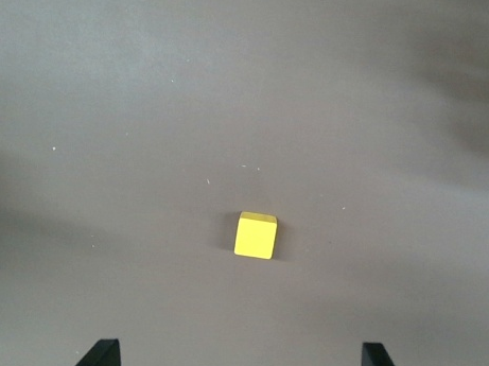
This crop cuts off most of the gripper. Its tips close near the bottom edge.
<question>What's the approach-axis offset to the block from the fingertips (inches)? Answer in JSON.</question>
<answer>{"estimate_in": 14.5}</answer>
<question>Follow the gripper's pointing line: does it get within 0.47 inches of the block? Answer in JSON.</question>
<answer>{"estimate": false}</answer>
